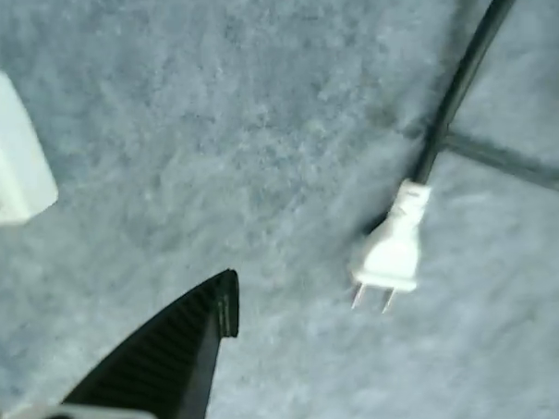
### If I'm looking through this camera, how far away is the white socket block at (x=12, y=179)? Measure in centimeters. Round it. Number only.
16

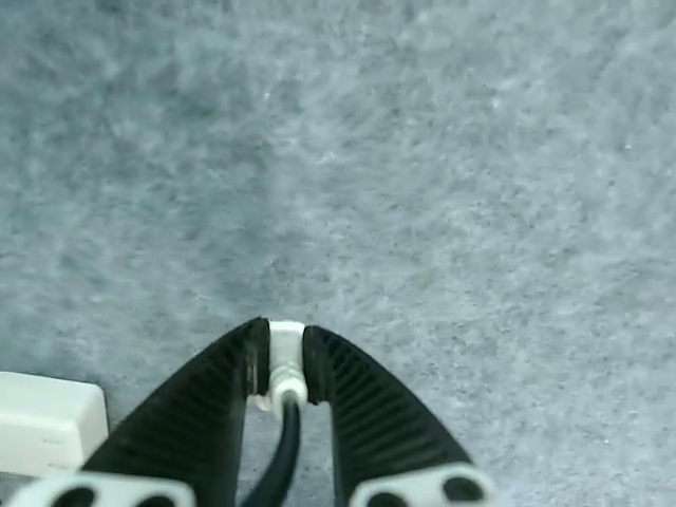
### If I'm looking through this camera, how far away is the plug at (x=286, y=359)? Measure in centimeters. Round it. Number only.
13

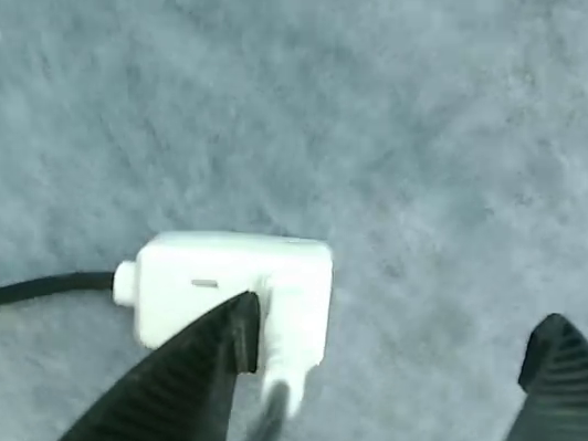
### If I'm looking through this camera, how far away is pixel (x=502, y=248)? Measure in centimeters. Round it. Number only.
15

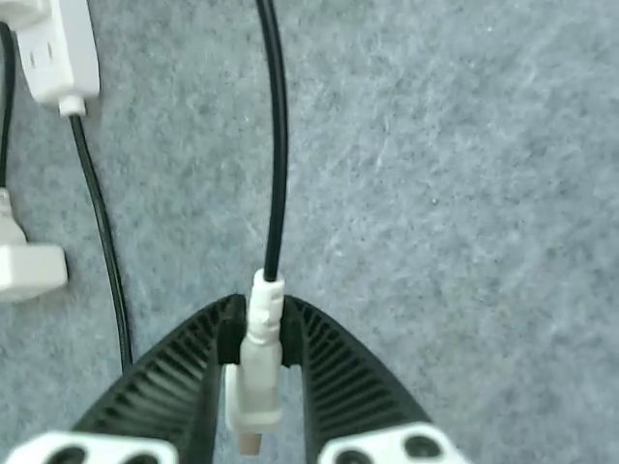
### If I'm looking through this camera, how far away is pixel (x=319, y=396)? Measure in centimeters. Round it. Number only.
9

